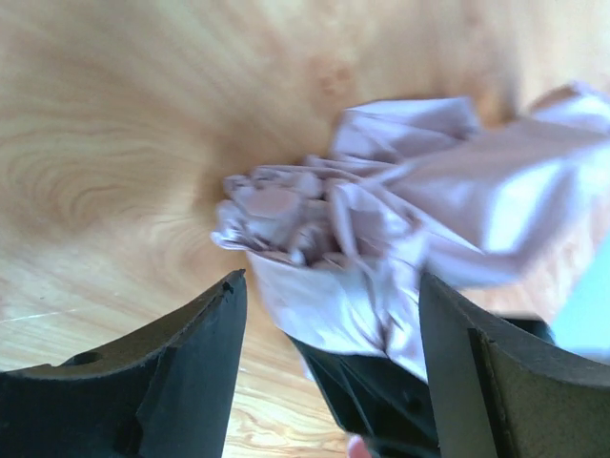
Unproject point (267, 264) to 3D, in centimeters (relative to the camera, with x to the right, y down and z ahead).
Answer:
(-1.5, 1.5, 17.5)

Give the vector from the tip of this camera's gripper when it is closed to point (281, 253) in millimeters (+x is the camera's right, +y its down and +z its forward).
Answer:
(-20, -9, 26)

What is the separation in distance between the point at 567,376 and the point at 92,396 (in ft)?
0.227

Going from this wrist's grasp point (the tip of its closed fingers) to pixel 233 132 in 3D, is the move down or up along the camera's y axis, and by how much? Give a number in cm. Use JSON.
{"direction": "up", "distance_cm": 6.1}

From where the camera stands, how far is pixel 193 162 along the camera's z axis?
0.582 feet

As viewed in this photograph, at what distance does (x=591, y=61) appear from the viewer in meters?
0.384

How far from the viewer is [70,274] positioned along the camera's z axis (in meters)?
0.165

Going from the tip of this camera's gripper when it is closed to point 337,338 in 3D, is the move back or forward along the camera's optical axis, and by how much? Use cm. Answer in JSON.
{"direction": "forward", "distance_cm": 2.8}

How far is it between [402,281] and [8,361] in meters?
0.155

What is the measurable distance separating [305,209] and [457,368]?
0.314ft

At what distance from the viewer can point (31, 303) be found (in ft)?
0.527

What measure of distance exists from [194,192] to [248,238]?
31 millimetres

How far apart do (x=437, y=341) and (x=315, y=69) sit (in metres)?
0.138

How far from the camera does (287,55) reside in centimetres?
18.5

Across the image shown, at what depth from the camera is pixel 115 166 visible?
16.0 cm

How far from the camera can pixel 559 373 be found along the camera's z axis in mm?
64

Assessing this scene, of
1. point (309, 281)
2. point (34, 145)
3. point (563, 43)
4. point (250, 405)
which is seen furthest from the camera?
point (563, 43)

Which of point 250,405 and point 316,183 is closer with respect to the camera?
point 316,183

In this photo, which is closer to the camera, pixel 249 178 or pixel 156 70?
pixel 156 70

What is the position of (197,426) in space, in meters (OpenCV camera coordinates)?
(-0.024, 0.045, 0.095)

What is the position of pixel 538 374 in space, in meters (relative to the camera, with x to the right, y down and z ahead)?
(0.038, 0.023, 0.063)

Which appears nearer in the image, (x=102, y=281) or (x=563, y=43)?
(x=102, y=281)

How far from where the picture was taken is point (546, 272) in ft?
1.812

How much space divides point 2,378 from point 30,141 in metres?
0.123

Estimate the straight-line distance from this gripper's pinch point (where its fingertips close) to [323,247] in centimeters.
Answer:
2.7

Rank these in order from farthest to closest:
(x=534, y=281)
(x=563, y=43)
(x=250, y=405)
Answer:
(x=534, y=281)
(x=563, y=43)
(x=250, y=405)

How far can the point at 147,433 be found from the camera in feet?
0.230
